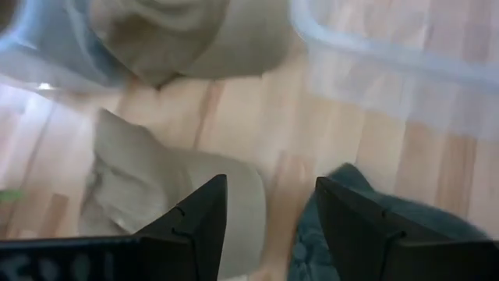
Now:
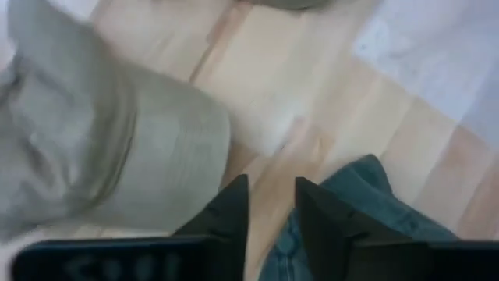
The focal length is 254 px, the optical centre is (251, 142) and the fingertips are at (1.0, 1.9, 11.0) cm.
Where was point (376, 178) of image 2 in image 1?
[356, 181]
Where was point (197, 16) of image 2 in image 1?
[187, 98]
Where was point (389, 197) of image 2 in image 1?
[375, 194]
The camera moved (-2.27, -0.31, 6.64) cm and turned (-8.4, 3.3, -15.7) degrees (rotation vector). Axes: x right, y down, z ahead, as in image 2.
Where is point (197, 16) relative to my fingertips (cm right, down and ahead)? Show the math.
Same point in image 1: (187, 98)
Lens distortion: small, but there's too little parallax to triangulate reliably
Depth by eye ≈ 24.1 cm
Right of the camera ≈ -5.2 cm
Down from the camera ≈ -12.1 cm
From the fingertips = (right, down, depth) - fingertips = (-5.2, -12.1, 24.1) - (1.0, 1.9, 11.0) = (-6.2, -14.0, 13.1) cm
Would closing now pinch that exact spot? no
